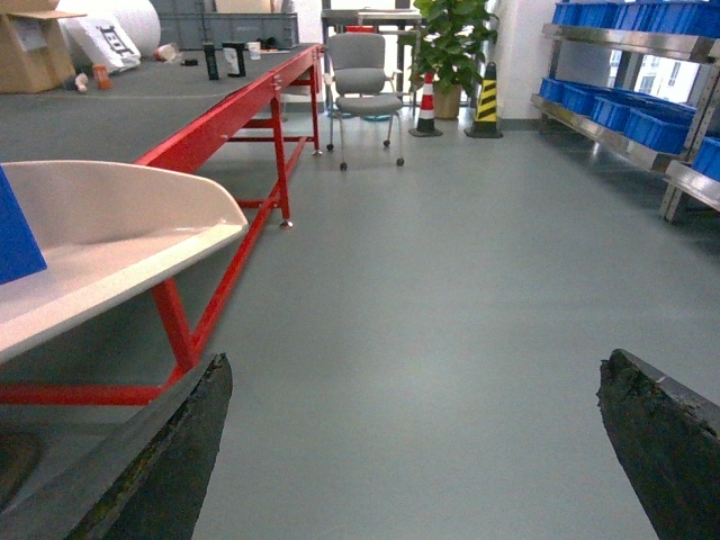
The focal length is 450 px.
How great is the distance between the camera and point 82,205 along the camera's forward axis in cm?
31.0

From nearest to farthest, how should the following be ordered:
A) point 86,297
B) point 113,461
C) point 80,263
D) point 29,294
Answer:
point 113,461, point 86,297, point 29,294, point 80,263

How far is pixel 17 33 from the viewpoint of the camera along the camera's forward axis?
4.938ft

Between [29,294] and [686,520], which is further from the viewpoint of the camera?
[29,294]

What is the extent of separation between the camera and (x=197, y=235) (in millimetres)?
267

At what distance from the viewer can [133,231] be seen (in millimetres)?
312

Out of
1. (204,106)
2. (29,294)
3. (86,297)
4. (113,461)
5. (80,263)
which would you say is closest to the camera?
(113,461)

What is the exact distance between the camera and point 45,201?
0.30m

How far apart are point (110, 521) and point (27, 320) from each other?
171 mm

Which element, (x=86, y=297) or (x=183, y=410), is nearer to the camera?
(x=183, y=410)

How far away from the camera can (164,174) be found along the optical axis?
0.31 meters

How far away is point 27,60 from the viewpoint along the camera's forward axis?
154.8cm

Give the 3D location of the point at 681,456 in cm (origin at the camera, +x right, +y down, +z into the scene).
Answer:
(5.3, 3.1, 7.5)

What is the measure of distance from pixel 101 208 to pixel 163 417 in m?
0.29

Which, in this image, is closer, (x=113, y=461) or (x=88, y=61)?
(x=113, y=461)

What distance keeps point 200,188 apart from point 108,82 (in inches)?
70.46

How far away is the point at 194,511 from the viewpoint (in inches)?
3.44

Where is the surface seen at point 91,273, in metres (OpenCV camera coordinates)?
(-0.166, -0.002, 0.265)

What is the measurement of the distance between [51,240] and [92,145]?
904 millimetres

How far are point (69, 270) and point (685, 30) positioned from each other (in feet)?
10.15

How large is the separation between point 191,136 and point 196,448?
1.20m

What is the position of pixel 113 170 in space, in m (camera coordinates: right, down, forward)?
(-0.176, -0.074, 0.305)

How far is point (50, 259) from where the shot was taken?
11.48 inches
